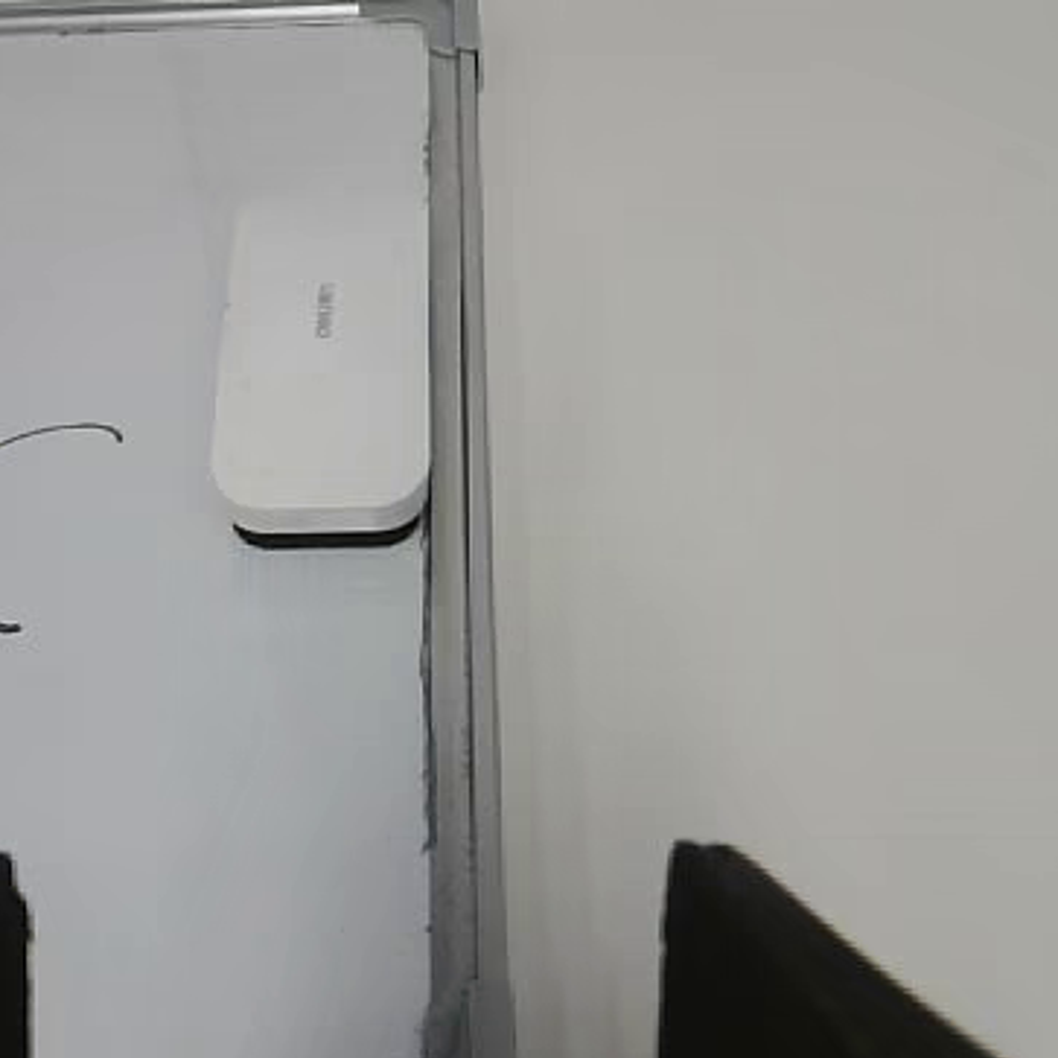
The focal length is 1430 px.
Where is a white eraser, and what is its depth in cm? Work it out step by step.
Position in the image: (322, 394)
Edges: (220, 370), (426, 370)
Size in the image = 426 − 220 = 206 px
True size ≈ 6.0 cm
Distance = focal length × true size / size in the image = 1430 × 6.0 / 206 = 41.7 cm
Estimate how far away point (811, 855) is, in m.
0.358
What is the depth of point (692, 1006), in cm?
11.2
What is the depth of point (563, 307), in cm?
47.7
